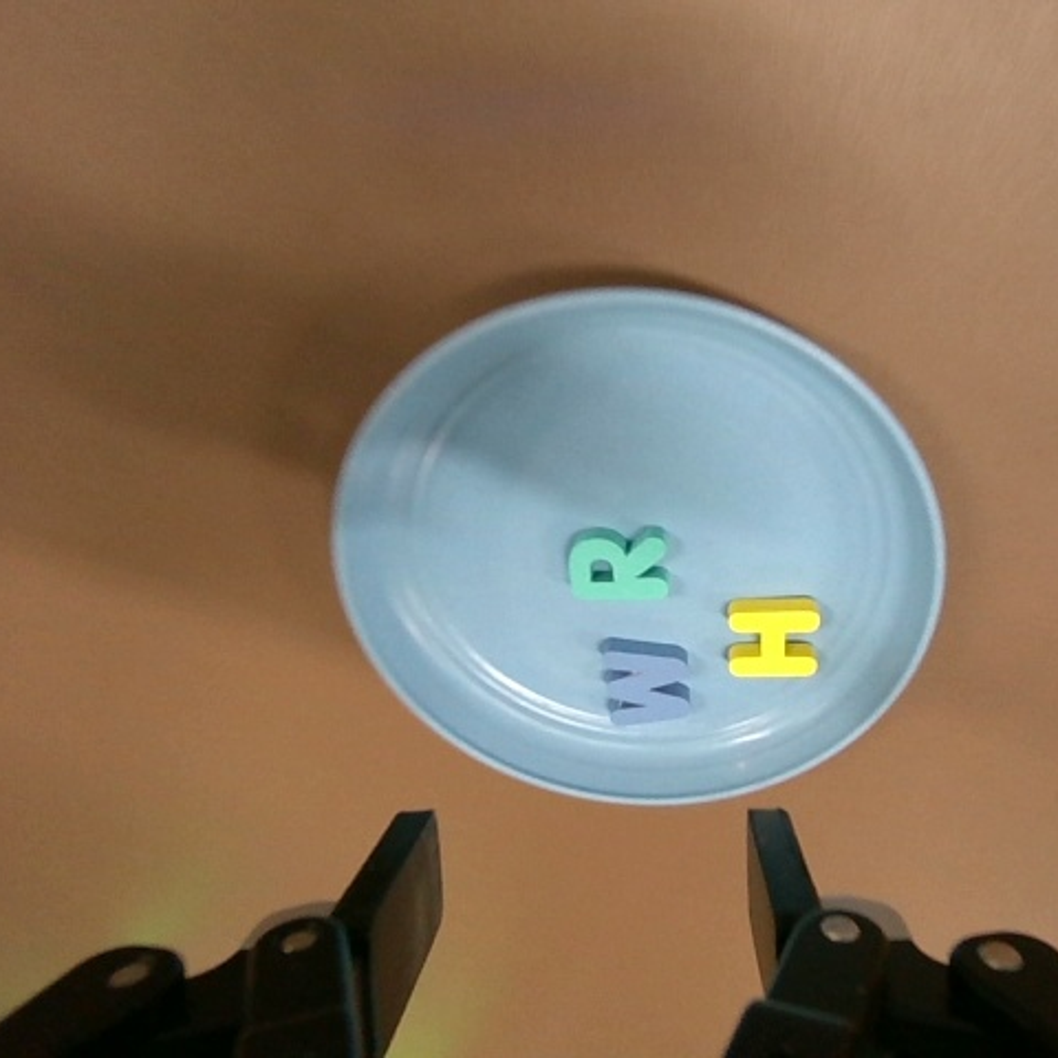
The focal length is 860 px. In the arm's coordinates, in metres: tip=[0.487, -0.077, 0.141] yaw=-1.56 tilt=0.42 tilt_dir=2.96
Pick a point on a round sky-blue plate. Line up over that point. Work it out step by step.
Round sky-blue plate: at (627, 452)
Going straight down, the gripper lands at: (646, 502)
Error right in the picture ≈ -0.006 m
Error up in the picture ≈ 0.018 m
Picture right, in the arm's axes = (cos(yaw), sin(yaw)) = (cos(-1.56), sin(-1.56)) = (0.011, -1.000)
Picture up, in the arm's axes = (-sin(yaw), cos(yaw)) = (1.000, 0.011)
Move = error right × picture right + error up × picture up = -0.006 × (0.011, -1.000) + 0.018 × (1.000, 0.011) = (0.018, 0.006) m
New position = tip + move = (0.487, -0.077) + (0.018, 0.006) = (0.505, -0.071) m
Length of the move = √(0.018² + 0.006²) = 0.019 m
Already lined up (within 0.02 m)? 0.019 < 0.02, so yes
